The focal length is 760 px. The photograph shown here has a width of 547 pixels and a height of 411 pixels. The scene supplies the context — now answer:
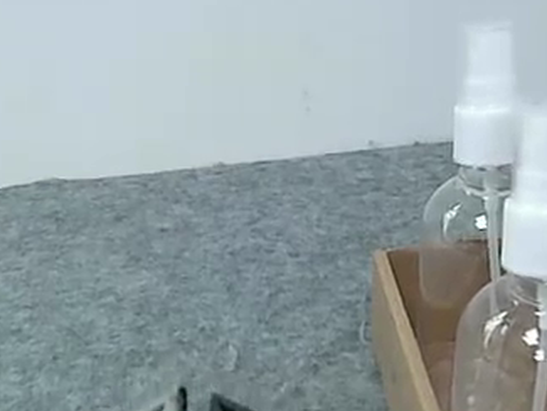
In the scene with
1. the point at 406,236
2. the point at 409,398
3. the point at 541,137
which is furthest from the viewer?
the point at 406,236

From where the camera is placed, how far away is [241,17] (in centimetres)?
49.2

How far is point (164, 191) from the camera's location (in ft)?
1.658

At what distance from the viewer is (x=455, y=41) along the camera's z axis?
51.4cm

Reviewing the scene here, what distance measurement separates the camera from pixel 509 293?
210mm

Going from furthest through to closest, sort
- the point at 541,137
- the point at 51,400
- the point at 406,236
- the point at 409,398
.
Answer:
1. the point at 406,236
2. the point at 51,400
3. the point at 409,398
4. the point at 541,137

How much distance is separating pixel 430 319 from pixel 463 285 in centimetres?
5.6

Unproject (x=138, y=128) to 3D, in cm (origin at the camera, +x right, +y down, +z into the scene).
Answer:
(-9.1, -5.2, 52.2)

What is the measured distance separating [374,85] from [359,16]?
0.159ft

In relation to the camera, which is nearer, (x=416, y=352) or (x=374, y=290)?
(x=416, y=352)

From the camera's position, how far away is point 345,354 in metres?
0.356

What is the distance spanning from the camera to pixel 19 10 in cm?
47.7

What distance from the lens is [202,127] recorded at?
1.726ft

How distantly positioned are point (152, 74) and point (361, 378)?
0.852 feet

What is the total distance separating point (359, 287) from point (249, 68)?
182 millimetres

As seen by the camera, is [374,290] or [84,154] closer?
[374,290]

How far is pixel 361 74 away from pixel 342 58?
1.8cm

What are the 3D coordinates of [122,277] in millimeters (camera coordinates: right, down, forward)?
(-85, 40, 422)

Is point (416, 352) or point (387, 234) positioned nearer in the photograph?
point (416, 352)

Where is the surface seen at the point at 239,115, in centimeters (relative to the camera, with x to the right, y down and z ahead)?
(-2.3, -6.1, 52.6)

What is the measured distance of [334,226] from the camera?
45.7 cm

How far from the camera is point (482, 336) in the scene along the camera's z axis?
0.224m

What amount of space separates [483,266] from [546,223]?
8.2 centimetres
